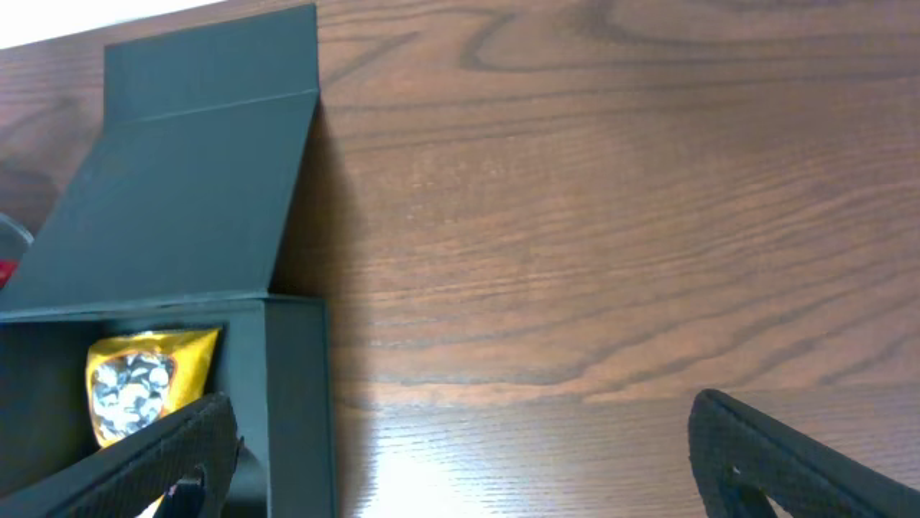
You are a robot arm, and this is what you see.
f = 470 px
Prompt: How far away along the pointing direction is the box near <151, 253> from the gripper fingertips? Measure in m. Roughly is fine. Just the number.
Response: 0.21

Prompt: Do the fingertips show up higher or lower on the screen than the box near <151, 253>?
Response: lower

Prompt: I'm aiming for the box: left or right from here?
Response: left

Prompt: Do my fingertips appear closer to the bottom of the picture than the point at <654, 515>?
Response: no

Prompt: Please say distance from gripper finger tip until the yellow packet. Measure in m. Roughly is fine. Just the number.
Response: 0.33

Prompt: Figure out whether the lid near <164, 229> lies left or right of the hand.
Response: left

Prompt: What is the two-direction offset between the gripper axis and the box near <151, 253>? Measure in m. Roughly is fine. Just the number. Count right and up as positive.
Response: [-0.20, -0.05]

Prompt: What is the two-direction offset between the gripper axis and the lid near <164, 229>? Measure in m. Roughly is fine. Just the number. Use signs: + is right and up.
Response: [-0.20, -0.04]

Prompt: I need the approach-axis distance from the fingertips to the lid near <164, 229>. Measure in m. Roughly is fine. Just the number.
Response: 0.22

